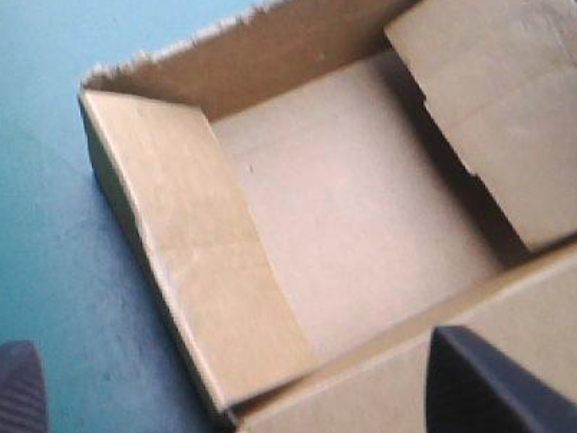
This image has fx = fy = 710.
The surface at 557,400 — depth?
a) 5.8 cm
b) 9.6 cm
b
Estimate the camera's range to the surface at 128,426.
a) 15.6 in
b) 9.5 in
a
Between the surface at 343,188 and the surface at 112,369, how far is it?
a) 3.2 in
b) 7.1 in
b
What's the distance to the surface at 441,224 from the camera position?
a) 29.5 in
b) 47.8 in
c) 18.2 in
c
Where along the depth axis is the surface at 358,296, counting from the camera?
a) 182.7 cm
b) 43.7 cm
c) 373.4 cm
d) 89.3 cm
b
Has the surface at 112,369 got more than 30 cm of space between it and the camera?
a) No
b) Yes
b
